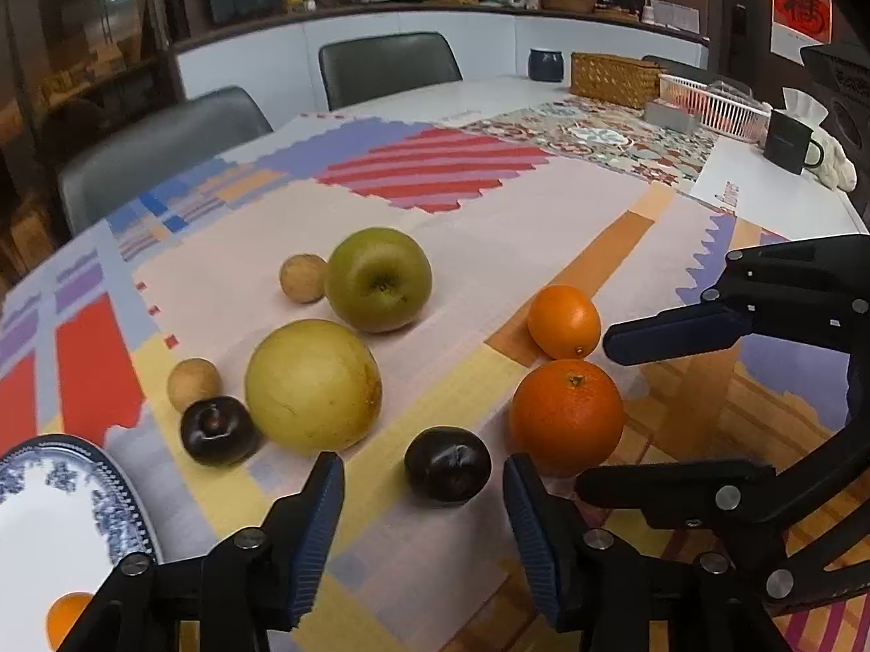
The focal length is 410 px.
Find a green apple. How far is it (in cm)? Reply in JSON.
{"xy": [379, 278], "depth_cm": 16.8}
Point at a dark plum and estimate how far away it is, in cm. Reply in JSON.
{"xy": [447, 464], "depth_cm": 12.0}
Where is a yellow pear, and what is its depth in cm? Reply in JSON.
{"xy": [313, 393], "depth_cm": 12.3}
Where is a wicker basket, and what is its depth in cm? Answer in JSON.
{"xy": [613, 78], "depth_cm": 57.5}
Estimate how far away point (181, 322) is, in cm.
21.7
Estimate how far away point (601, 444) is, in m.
0.120
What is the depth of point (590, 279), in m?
0.214
